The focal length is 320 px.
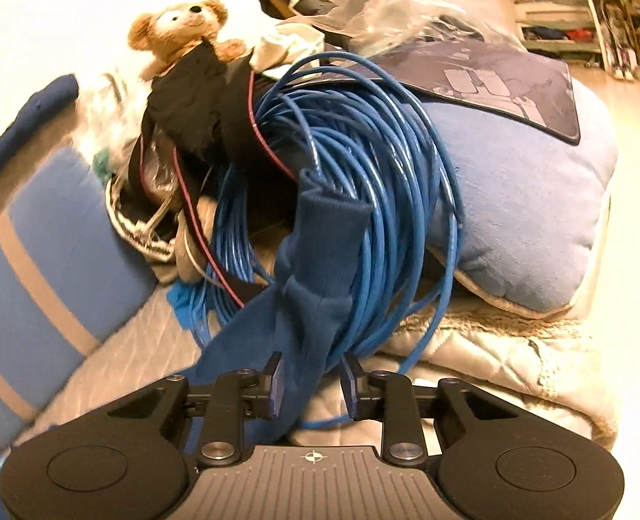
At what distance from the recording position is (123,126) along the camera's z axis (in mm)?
453

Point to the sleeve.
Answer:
[312,282]

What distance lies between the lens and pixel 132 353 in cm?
39.7

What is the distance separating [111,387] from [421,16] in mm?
728

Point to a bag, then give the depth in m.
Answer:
(196,98), 0.391 m

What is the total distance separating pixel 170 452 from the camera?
0.159ft

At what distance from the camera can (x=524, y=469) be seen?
0.041m

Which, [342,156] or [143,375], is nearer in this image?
[342,156]

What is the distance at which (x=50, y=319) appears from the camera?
396 mm

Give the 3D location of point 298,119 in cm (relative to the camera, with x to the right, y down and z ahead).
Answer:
(-1.7, -11.5, 24.5)

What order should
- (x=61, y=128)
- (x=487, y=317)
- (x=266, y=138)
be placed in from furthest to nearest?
(x=61, y=128) → (x=266, y=138) → (x=487, y=317)

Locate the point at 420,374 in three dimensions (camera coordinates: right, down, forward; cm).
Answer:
(7.4, 8.3, 21.9)

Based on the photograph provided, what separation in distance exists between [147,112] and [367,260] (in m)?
0.425

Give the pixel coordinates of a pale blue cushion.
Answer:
(530,218)

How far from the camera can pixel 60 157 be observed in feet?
1.365

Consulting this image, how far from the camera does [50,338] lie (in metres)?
0.396

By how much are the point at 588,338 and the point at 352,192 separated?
21.0 centimetres

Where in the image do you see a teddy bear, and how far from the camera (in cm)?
(179, 26), 56.1 cm

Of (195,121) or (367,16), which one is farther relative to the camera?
(367,16)

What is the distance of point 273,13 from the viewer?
0.719 m

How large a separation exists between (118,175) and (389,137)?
0.460 meters

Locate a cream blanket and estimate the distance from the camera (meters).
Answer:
(508, 359), 0.185 meters
